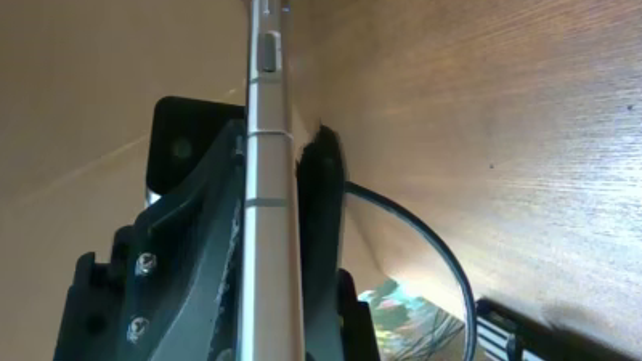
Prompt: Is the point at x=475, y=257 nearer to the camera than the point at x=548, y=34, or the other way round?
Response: the point at x=548, y=34

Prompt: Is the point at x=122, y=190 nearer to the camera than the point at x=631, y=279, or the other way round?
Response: the point at x=631, y=279

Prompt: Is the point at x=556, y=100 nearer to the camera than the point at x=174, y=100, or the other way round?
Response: the point at x=174, y=100

